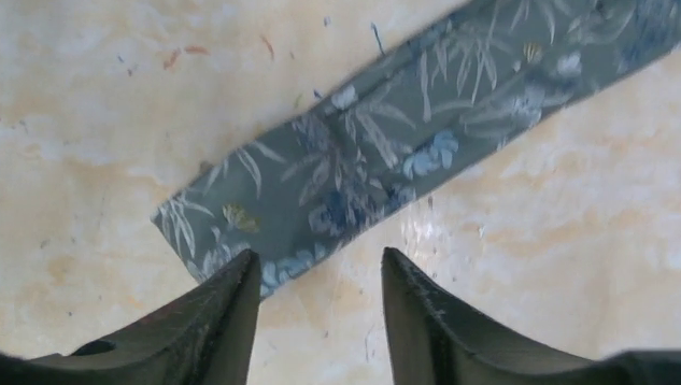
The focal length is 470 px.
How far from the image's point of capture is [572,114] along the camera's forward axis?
0.774 feet

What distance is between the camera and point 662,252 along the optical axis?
242 mm

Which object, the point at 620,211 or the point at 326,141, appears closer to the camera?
the point at 326,141

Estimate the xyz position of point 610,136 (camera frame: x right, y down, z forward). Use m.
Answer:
(0.138, -0.029, 0.238)

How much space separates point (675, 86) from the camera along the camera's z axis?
9.41 inches

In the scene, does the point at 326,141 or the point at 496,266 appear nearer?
the point at 326,141

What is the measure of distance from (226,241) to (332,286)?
0.06 meters

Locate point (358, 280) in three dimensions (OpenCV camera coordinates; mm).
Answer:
(9, 44, 232)

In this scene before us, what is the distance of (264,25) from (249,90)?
0.106 feet

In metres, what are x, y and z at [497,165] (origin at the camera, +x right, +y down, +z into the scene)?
(0.079, -0.014, 0.234)

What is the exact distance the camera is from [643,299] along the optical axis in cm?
24.3

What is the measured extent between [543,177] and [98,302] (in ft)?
0.75

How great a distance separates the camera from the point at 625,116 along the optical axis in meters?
0.24

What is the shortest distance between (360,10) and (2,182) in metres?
0.19

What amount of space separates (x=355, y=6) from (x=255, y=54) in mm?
54

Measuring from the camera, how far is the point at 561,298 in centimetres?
23.9

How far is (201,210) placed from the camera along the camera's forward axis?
0.20 metres

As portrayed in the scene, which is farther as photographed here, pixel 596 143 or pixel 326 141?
pixel 596 143

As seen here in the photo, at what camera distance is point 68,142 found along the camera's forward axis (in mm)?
219

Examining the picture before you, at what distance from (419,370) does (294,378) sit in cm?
15.5

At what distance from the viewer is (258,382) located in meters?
0.23
